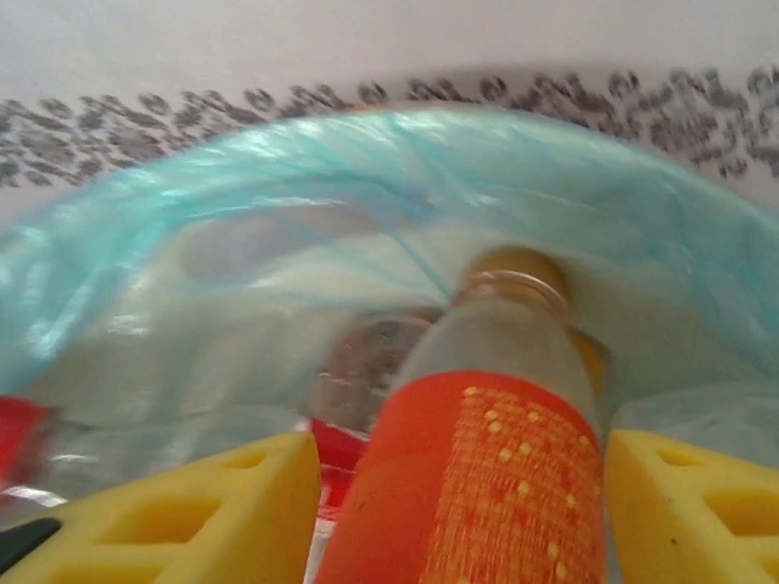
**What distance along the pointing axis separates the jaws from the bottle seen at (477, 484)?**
Still 0.8cm.

